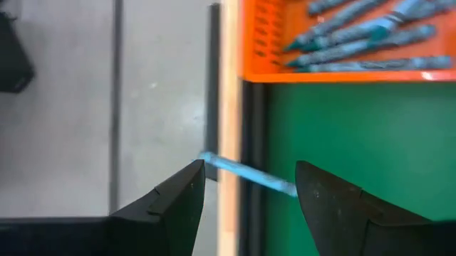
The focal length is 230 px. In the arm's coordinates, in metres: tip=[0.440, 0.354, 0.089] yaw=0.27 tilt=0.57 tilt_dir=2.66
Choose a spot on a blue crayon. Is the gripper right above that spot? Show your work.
Blue crayon: at (266, 180)
Where the gripper would land: (286, 156)
Error right in the image ≈ -0.011 m
Error up in the image ≈ -0.016 m
Image right, in the arm's axes = (cos(yaw), sin(yaw)) = (cos(0.27), sin(0.27)) = (0.964, 0.267)
Image up, in the arm's axes = (-sin(yaw), cos(yaw)) = (-0.267, 0.964)
Move = error right × image right + error up × image up = -0.011 × (0.964, 0.267) + (-0.016) × (-0.267, 0.964) = (-0.006, -0.018) m
Target = tip + move = (0.440, 0.354) + (-0.006, -0.018) = (0.434, 0.336) m
Distance to move = √((-0.006)² + (-0.018)²) = 0.019 m
Lined up (within 0.02 m)? 0.019 < 0.02, so yes
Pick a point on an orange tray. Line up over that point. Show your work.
Orange tray: at (276, 18)
Where the gripper would land: (286, 156)
Error right in the image ≈ -0.002 m
Error up in the image ≈ 0.101 m
Image right, in the arm's axes = (cos(yaw), sin(yaw)) = (cos(0.27), sin(0.27)) = (0.964, 0.267)
Image up, in the arm's axes = (-sin(yaw), cos(yaw)) = (-0.267, 0.964)
Move = error right × image right + error up × image up = -0.002 × (0.964, 0.267) + 0.101 × (-0.267, 0.964) = (-0.029, 0.097) m
Target = tip + move = (0.440, 0.354) + (-0.029, 0.097) = (0.411, 0.451) m
Distance to move = √((-0.029)² + 0.097²) = 0.101 m
Lined up before the move (within 0.02 m)? 0.101 ≥ 0.02, so no
